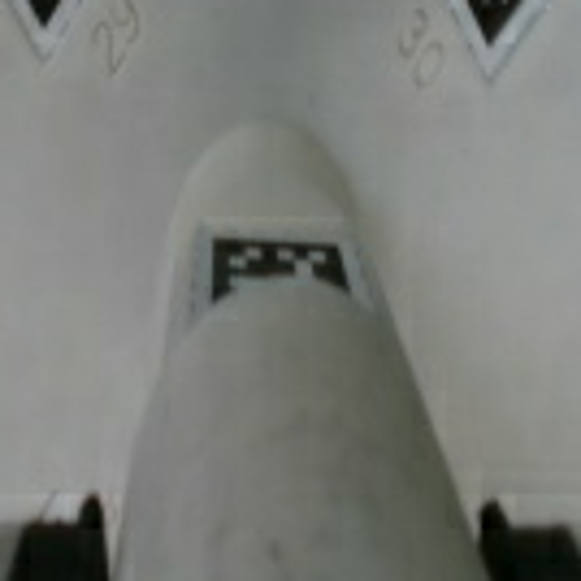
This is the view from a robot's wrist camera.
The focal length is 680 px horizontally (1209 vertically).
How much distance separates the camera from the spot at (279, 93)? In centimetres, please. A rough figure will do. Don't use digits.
fourteen centimetres
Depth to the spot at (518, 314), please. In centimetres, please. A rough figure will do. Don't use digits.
fifteen centimetres
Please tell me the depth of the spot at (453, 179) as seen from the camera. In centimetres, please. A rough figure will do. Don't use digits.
fourteen centimetres
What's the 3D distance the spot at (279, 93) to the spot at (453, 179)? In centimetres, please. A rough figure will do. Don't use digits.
four centimetres
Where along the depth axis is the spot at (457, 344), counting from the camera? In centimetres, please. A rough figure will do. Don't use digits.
fifteen centimetres
